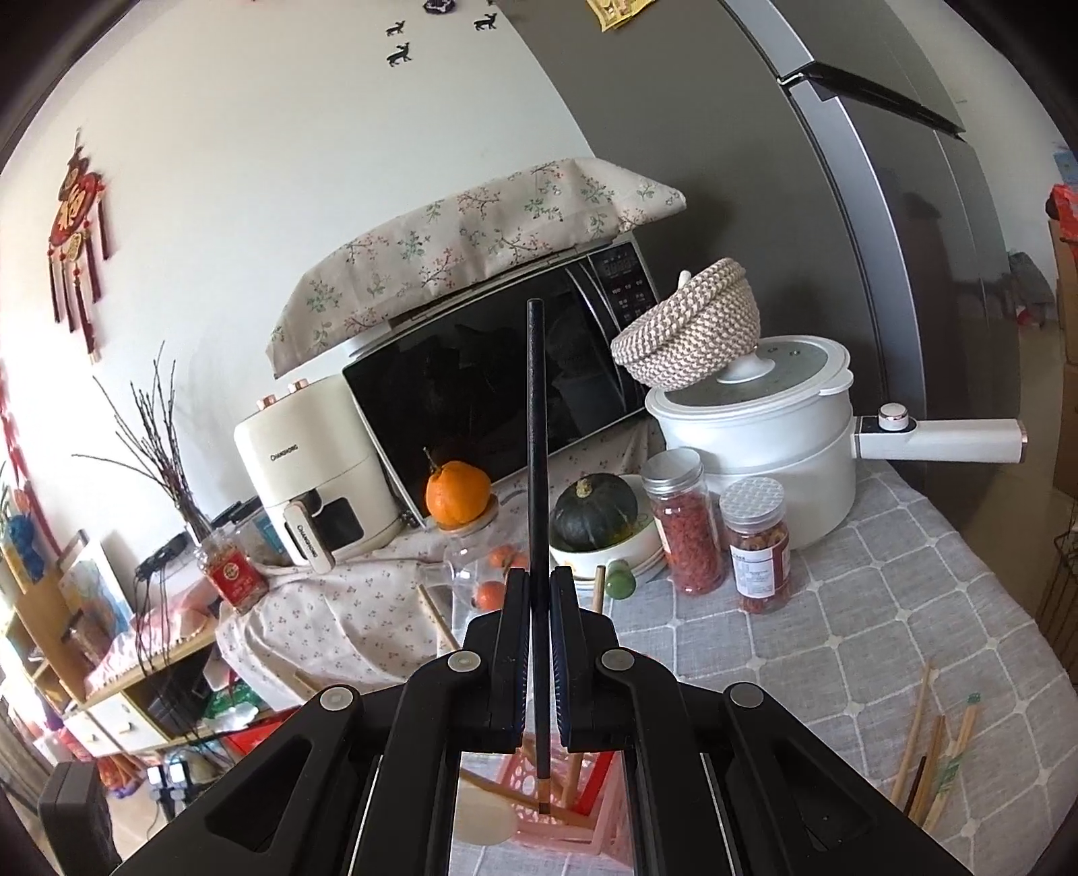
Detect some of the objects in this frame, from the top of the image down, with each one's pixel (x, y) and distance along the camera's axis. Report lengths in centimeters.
- woven basket: [711, 321]; 33.7 cm
- black microwave oven: [446, 381]; 52.3 cm
- white electric pot: [782, 411]; 30.5 cm
- white air fryer: [310, 458]; 56.0 cm
- glass jar: [675, 486]; 34.8 cm
- orange pumpkin: [457, 493]; 45.8 cm
- glass jar: [752, 509]; 30.1 cm
- dark green pumpkin: [597, 511]; 44.7 cm
- white bowl: [642, 549]; 41.3 cm
- glass jar: [218, 556]; 57.1 cm

